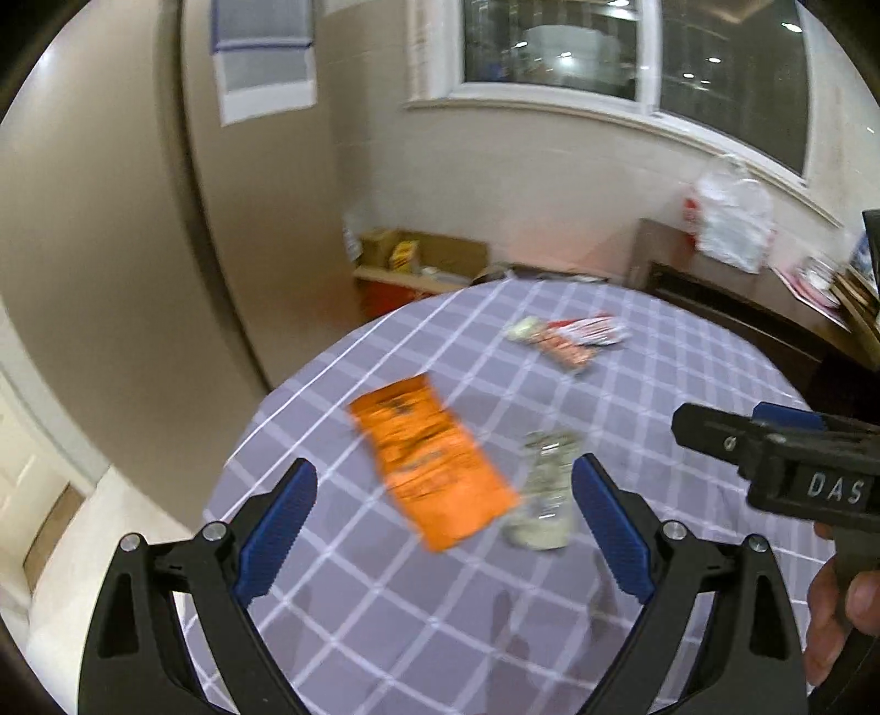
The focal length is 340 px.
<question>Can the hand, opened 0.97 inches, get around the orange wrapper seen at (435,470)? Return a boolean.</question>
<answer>false</answer>
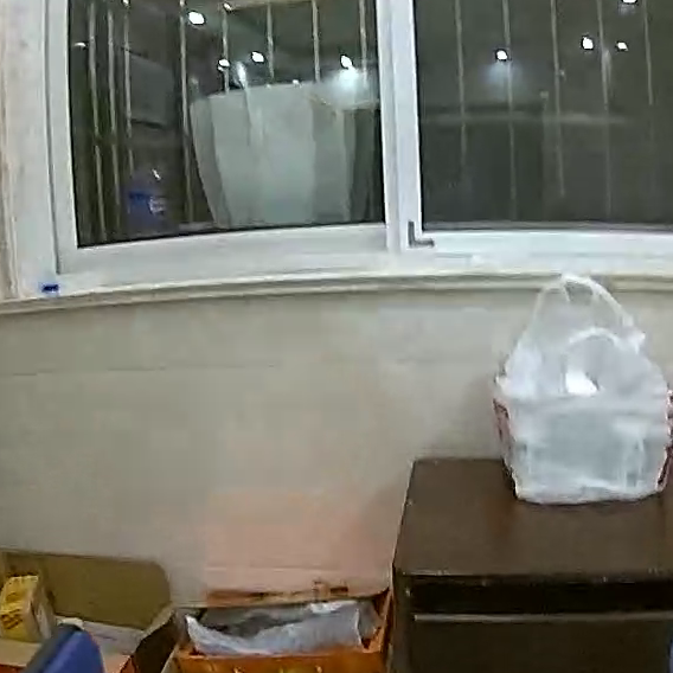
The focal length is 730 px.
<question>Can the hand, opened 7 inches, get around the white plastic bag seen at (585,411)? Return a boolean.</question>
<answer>false</answer>
